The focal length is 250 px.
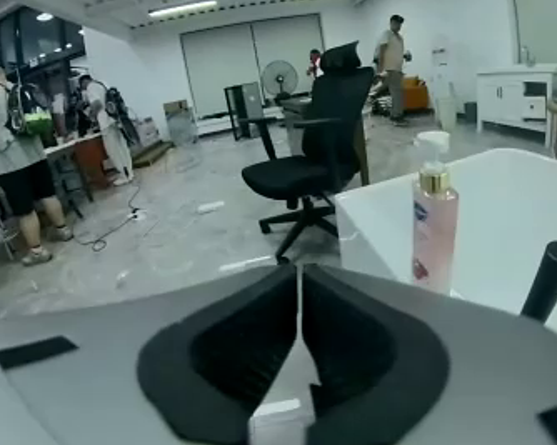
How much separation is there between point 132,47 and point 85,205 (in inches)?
154.40

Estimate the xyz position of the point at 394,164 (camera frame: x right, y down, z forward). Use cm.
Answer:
(112.0, -52.2, 224.6)

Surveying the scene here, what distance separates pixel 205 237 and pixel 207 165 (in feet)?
6.046

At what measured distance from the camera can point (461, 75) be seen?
2.734 m

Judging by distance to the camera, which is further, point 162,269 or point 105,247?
point 105,247

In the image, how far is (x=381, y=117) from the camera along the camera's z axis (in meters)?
4.042

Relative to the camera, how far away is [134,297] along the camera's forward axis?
1.352 meters

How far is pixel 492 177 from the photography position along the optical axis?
0.598 m

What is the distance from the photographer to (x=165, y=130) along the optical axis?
522.8cm

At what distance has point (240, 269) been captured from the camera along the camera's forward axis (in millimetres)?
1435

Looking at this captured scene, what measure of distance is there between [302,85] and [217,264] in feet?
15.969

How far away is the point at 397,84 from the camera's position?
318.5 centimetres

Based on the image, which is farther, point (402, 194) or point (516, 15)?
point (516, 15)

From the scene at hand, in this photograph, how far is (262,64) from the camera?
4692 millimetres

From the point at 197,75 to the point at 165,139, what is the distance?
161.4 centimetres

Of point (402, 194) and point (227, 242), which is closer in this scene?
point (402, 194)

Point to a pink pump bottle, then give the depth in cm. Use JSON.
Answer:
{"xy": [434, 217], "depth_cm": 27.8}

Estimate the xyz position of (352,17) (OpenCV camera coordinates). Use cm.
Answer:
(169.8, -460.6, 434.6)
